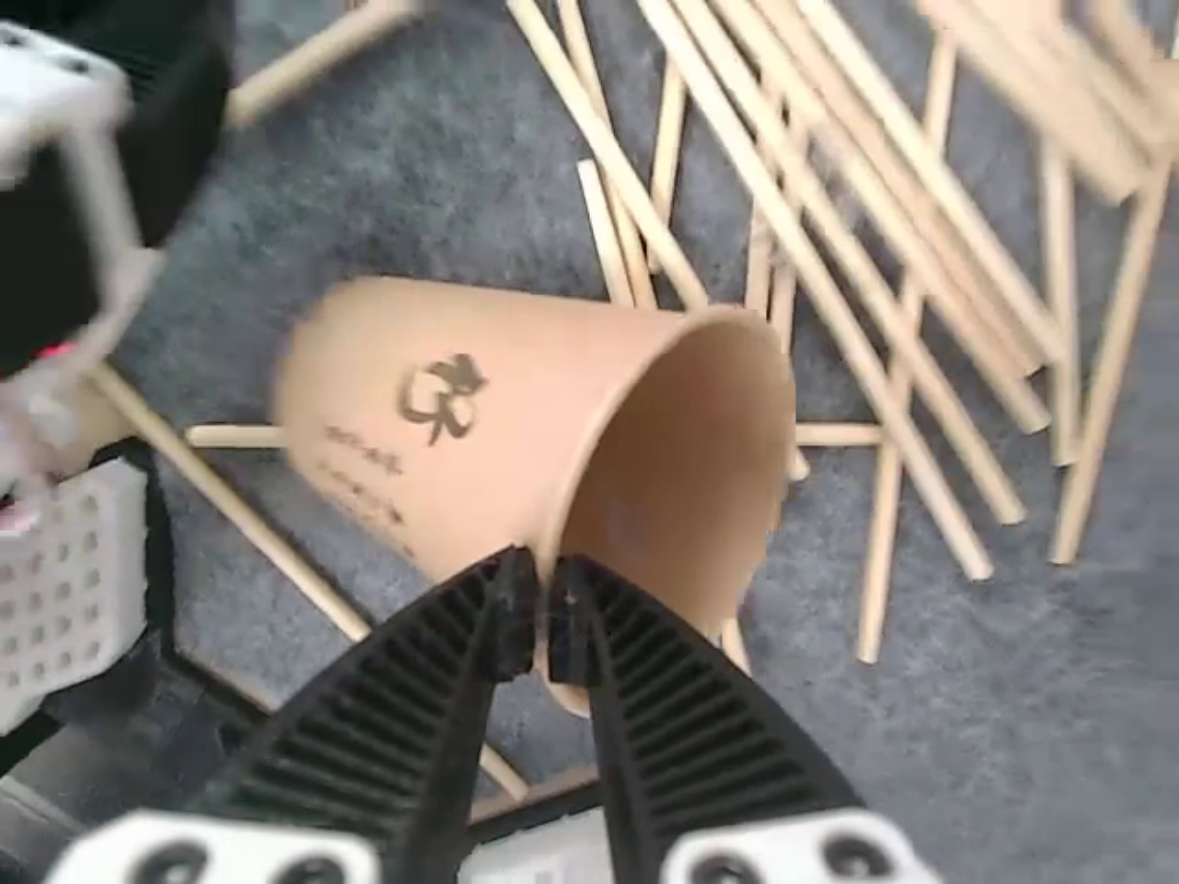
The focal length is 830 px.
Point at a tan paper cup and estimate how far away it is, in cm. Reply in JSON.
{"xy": [476, 422], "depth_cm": 15.9}
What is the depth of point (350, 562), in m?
0.25
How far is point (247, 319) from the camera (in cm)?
23.3
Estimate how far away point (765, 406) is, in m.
0.18
